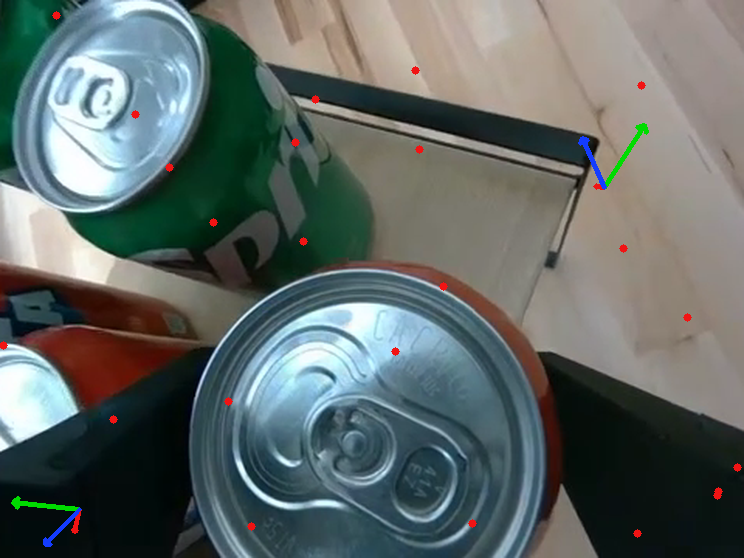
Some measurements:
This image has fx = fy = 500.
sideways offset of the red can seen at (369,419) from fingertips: 0.4 centimetres left
